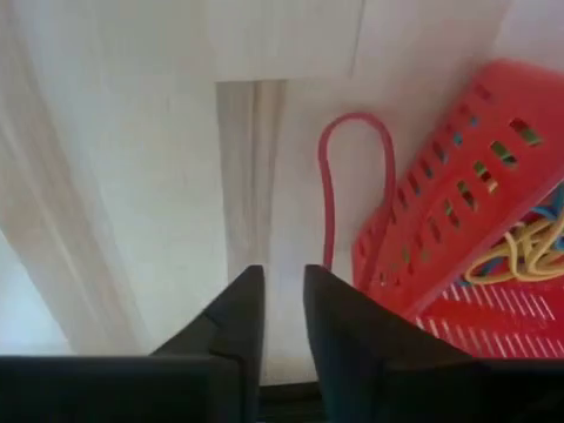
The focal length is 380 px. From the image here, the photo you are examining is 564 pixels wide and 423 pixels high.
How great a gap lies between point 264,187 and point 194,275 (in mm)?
58

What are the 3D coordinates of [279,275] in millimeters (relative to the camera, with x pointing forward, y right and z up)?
(183, -2, -31)

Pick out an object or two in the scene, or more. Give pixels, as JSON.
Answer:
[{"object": "red band", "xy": [353, 166]}]

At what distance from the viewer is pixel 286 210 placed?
0.516 feet

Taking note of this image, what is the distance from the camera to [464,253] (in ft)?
0.371

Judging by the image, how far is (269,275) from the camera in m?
0.182

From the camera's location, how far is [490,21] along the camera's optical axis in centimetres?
12.0

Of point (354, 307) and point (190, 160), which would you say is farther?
point (190, 160)

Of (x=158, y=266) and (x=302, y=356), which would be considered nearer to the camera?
(x=158, y=266)

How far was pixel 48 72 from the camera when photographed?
0.353 feet

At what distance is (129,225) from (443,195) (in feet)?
0.381

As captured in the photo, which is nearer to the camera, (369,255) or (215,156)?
(215,156)

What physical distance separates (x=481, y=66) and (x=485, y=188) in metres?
0.044

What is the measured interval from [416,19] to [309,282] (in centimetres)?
8.3

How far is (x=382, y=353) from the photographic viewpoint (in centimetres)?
6.2

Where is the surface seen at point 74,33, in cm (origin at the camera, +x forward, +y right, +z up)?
(10.3, -5.8, 5.0)

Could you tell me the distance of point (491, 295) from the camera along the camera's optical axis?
18.1cm

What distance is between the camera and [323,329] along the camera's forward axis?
0.285 feet
